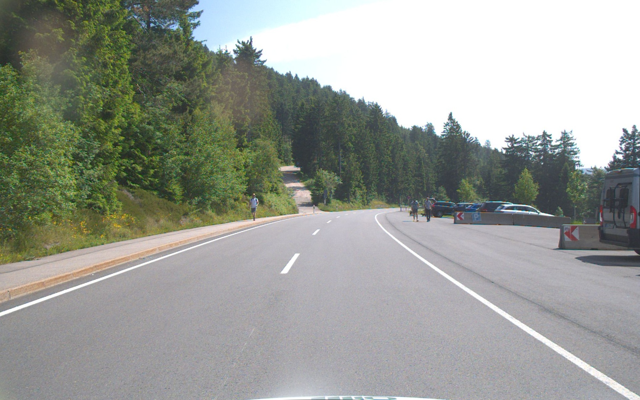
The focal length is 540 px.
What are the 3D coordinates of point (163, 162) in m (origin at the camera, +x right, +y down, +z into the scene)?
(-9.19, -1.86, 30.50)

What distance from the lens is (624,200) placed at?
14967mm

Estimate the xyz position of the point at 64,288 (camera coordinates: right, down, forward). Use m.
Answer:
(-4.45, 1.49, 9.18)

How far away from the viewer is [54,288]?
9.04 metres

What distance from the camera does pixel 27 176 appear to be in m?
13.3

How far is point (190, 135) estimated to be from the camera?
38.1 meters

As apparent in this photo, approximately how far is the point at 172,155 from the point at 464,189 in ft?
146

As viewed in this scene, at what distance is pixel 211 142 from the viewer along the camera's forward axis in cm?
3456

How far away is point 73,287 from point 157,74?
26.4 meters

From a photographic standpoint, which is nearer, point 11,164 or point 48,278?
point 48,278

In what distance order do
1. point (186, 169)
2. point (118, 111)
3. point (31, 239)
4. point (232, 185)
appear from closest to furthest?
1. point (31, 239)
2. point (118, 111)
3. point (186, 169)
4. point (232, 185)

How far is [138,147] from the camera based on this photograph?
3013 centimetres

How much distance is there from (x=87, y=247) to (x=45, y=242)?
78.8 inches

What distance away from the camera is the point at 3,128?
13181 millimetres

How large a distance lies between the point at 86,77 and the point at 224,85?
3377 cm

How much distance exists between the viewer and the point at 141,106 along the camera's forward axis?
1337 inches

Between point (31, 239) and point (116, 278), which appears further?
point (31, 239)

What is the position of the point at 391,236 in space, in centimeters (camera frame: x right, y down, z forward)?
(281, 160, 2286)

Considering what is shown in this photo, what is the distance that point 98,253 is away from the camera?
14325 mm

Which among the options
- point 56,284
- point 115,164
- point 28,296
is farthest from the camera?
point 115,164

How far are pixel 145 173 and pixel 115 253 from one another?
16802 mm

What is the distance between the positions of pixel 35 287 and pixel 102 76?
1470 centimetres

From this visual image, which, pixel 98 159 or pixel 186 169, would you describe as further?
pixel 186 169
